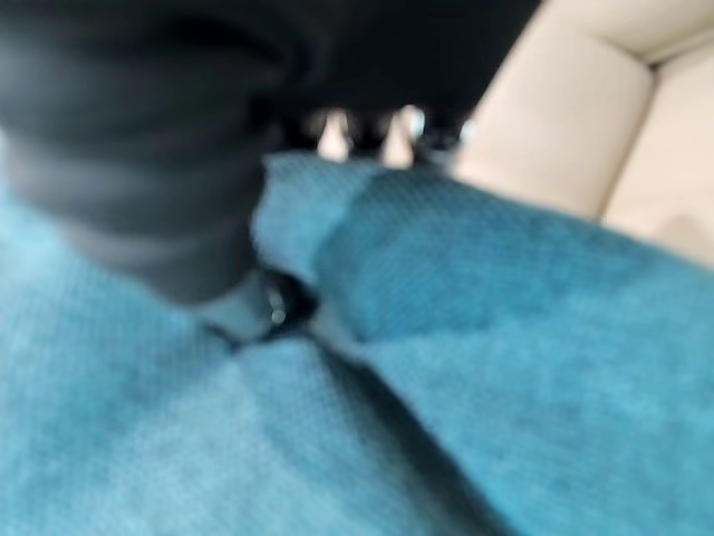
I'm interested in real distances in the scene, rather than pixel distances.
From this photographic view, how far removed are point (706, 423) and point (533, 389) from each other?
45mm

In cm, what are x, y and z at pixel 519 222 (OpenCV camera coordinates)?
(4.3, -1.5, 8.5)

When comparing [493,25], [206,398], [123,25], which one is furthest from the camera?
[206,398]

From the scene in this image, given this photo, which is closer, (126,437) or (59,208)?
(59,208)

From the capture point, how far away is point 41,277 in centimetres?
9.6

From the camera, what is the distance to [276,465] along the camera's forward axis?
0.08 meters

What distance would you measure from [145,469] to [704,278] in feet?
0.51

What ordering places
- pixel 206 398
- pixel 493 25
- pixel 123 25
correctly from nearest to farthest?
pixel 123 25 → pixel 493 25 → pixel 206 398

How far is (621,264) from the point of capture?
3.53 inches

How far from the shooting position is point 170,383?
0.09 metres

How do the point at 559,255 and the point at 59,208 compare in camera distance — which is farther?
the point at 559,255

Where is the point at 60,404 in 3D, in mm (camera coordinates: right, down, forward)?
(-70, 30, 88)

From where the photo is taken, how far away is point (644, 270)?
92 millimetres

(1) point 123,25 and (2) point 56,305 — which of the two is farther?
(2) point 56,305

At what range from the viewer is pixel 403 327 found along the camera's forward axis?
0.09m

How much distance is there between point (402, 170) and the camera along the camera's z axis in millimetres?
91

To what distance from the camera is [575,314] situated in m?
0.09

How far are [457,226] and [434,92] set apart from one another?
0.099 feet

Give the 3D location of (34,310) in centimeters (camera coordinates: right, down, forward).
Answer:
(-8.1, 0.7, 9.3)

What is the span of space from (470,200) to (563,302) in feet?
0.11

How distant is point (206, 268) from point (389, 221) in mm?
45

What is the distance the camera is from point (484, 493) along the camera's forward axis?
0.272 feet

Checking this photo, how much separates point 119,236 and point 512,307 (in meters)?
0.09
